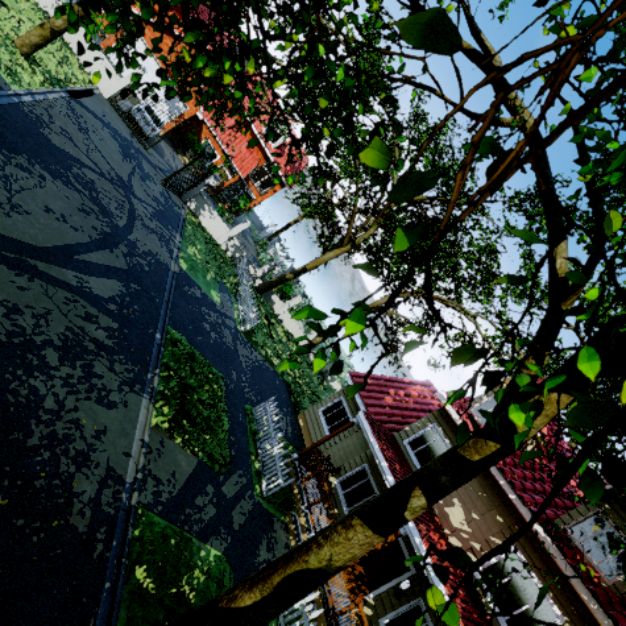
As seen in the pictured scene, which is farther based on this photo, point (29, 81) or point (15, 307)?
point (29, 81)

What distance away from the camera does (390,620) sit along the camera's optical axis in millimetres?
11255

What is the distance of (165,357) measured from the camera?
11.9 meters

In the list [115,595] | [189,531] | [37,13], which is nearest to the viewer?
[115,595]

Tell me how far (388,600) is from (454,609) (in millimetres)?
12317

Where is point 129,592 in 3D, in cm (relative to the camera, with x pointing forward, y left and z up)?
(645, 283, -433)

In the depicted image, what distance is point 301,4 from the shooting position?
4090mm

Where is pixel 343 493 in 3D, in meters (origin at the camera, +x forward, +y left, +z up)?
(15.16, -1.13, -6.67)

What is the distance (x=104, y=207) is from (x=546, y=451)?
56.1 ft

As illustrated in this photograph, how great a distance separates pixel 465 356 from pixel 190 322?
14185 millimetres

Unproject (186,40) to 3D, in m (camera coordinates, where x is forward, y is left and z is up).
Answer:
(4.21, 1.19, 2.57)

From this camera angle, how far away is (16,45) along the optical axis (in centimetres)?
1540

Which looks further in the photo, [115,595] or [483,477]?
[483,477]

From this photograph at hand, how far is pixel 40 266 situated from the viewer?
30.7 ft

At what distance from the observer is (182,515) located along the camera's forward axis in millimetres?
8550

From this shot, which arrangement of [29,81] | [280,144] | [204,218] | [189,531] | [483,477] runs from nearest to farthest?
1. [189,531]
2. [483,477]
3. [29,81]
4. [204,218]
5. [280,144]

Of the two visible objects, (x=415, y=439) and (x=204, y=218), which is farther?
(x=204, y=218)

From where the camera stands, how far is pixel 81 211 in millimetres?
12750

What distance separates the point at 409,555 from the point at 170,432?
26.4ft

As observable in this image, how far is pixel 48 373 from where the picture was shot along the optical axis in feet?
25.2

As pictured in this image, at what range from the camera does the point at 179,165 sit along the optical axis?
32.5 m

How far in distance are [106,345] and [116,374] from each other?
0.77 metres

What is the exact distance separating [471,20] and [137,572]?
11878mm
